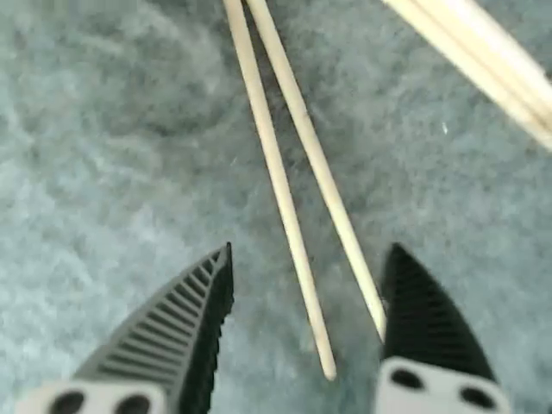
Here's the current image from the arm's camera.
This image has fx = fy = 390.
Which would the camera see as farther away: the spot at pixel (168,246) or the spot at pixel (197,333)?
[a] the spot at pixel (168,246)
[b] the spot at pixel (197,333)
a
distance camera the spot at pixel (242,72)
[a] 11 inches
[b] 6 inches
b
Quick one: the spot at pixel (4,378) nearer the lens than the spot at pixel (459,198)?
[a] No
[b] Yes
a
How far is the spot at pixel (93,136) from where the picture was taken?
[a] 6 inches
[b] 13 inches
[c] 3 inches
a
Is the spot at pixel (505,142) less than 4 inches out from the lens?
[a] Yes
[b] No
b
